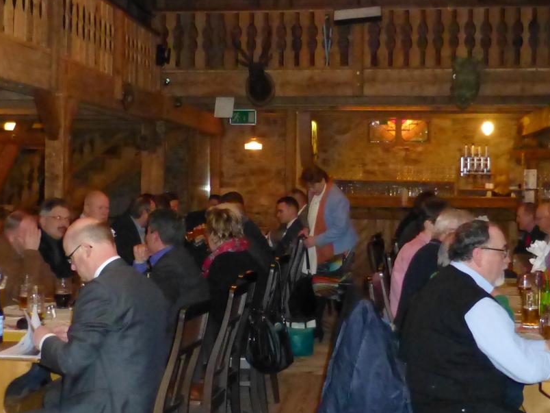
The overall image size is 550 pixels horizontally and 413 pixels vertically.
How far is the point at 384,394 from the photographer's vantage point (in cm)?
310

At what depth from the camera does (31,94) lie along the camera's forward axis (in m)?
8.02

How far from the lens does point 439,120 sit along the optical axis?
14524mm

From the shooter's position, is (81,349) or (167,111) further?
(167,111)

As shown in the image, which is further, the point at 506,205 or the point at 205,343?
the point at 506,205

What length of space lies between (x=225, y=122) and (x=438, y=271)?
11371 millimetres

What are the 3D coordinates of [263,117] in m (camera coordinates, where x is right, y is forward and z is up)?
(-0.18, 14.74, 1.51)

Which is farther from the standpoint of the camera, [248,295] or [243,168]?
[243,168]

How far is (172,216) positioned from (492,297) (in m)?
1.96

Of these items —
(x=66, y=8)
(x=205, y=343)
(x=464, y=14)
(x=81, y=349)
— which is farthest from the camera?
(x=464, y=14)

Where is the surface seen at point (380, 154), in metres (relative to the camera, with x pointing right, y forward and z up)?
(1.81, 14.81, 0.89)

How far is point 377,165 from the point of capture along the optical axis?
14.8m

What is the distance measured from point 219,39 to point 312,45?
48.2 inches

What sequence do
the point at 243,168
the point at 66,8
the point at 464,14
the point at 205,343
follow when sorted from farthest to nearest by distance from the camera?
1. the point at 243,168
2. the point at 464,14
3. the point at 66,8
4. the point at 205,343

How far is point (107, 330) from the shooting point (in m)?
3.21

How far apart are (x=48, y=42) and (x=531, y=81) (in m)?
5.86

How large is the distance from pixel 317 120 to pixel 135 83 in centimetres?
523

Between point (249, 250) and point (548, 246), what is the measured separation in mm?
1941

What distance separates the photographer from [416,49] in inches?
422

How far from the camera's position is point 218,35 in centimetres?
1130

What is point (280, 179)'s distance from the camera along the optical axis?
14659 millimetres

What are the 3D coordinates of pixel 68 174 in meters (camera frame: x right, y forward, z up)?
(-1.91, 8.19, 0.29)

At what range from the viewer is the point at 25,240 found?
508 cm
